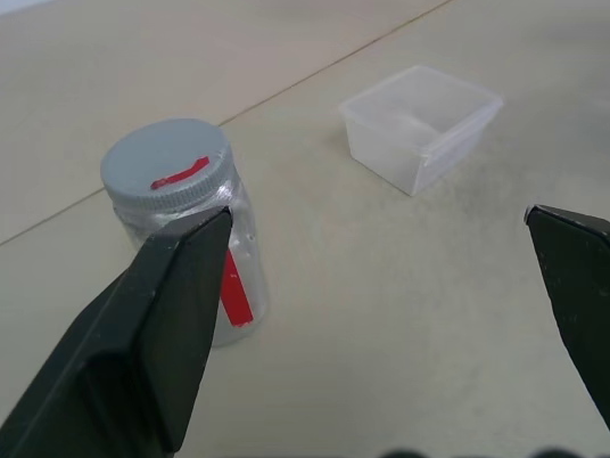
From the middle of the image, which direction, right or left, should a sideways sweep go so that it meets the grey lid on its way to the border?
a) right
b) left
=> b)
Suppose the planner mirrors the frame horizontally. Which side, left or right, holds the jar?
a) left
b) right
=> b)
